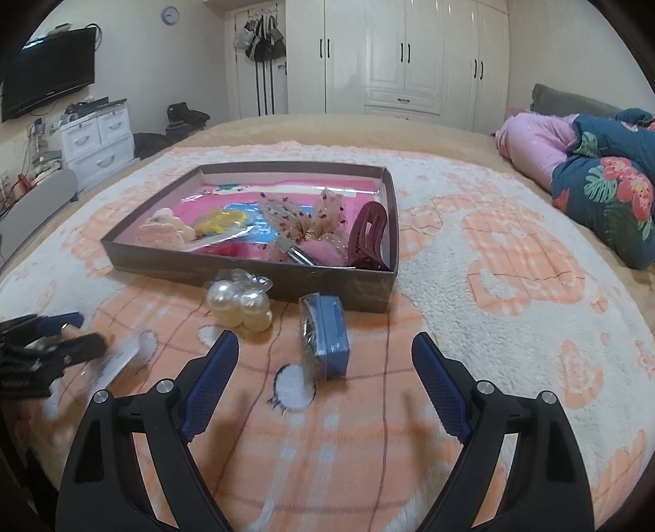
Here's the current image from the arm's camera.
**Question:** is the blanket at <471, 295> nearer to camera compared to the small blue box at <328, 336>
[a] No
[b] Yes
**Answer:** a

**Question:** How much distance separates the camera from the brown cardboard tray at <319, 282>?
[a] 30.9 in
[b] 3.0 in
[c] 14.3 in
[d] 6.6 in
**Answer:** d

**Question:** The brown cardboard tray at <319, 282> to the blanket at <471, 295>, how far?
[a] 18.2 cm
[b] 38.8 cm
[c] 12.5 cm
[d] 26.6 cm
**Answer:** c

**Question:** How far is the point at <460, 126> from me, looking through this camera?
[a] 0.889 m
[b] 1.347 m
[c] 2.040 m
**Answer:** c

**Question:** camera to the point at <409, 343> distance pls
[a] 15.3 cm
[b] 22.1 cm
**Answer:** a

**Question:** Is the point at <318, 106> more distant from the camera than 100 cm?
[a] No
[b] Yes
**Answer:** b

